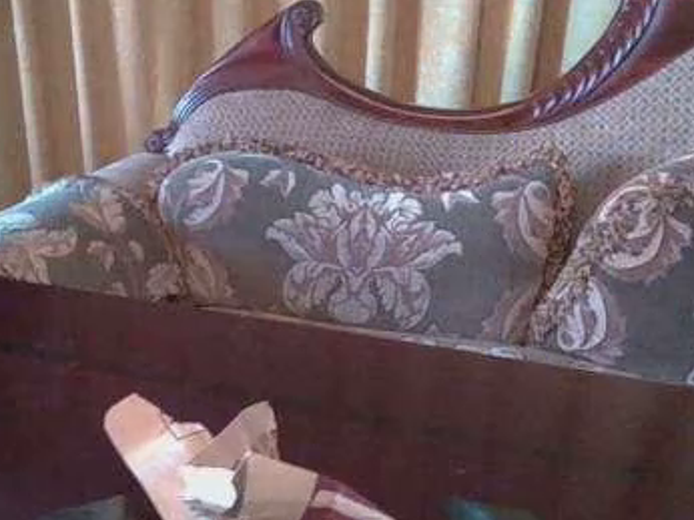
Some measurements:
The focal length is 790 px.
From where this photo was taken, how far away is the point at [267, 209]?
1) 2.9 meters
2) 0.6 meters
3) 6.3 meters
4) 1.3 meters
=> 4) 1.3 meters
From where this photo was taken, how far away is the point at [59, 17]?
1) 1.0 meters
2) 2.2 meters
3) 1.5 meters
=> 2) 2.2 meters
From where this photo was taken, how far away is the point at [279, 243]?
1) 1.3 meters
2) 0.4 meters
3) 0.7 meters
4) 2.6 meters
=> 1) 1.3 meters
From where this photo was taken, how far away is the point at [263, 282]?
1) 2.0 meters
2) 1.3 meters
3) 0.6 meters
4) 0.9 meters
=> 2) 1.3 meters
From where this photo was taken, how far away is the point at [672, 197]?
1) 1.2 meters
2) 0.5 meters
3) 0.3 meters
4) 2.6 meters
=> 1) 1.2 meters
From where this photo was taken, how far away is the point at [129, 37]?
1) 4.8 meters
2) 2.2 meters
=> 2) 2.2 meters
